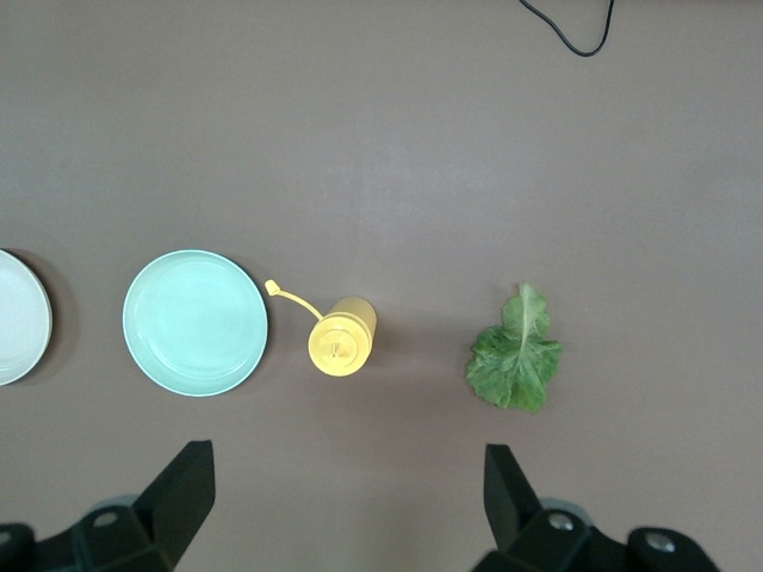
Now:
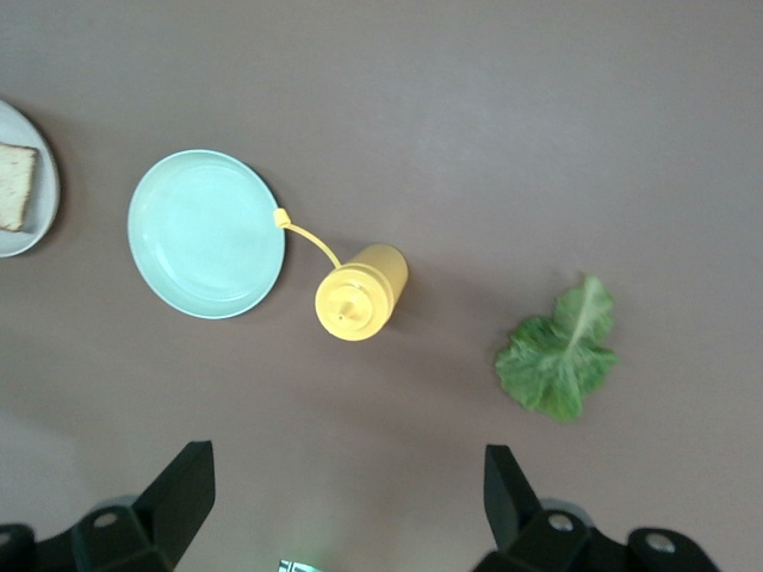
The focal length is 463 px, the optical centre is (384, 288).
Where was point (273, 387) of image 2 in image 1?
[279, 446]
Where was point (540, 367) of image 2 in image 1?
[503, 369]
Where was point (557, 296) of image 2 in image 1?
[501, 306]
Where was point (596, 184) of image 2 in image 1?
[507, 211]
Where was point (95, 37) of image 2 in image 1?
[71, 177]
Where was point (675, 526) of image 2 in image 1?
[649, 478]
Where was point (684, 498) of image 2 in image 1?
[649, 451]
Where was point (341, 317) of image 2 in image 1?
[334, 355]
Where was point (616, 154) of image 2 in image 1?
[516, 186]
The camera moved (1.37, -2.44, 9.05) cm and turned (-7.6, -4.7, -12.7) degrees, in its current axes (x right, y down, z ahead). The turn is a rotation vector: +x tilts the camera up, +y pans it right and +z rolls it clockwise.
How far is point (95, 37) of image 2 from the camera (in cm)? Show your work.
Match in image 1: (71, 177)
Lens distortion: small
With the camera's turn undone = (71, 177) rotated by (7.6, 4.7, 12.7) degrees = (147, 54)
Disparity in x = 147 - 95 = 52 px
Pixels from centre = 147 - 384 = -237 px
Depth = (focal length × move right - pixels from centre × move ahead) / disparity = (463 × 1.37 - (-237) × 9.05) / 52 = (634.31 - (-2144.85)) / 52 = 2779.16 / 52 = 53.4 cm
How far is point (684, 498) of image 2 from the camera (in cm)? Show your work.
Match in image 1: (649, 451)
Lens distortion: small
With the camera's turn undone = (649, 451) rotated by (7.6, 4.7, 12.7) degrees = (651, 449)
Disparity in y = 449 - 498 = -49 px
Pixels from centre = 449 - 288 = 161 px
Depth = (focal length × move down - pixels from centre × move ahead) / disparity = (463 × (-2.44) - 161 × 9.05) / (-49) = (-1129.72 - 1457.05) / (-49) = -2586.77 / (-49) = 52.8 cm
